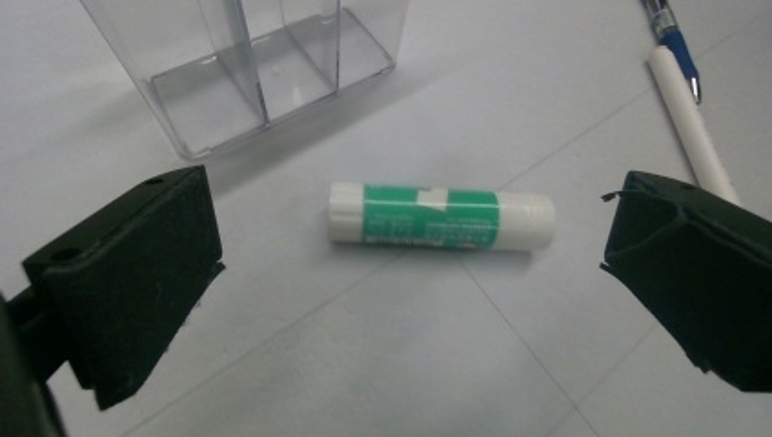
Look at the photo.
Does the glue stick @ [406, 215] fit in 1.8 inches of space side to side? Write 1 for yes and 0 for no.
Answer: 1
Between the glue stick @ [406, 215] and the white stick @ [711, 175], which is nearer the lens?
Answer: the glue stick
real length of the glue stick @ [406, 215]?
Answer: roughly 3.7 inches
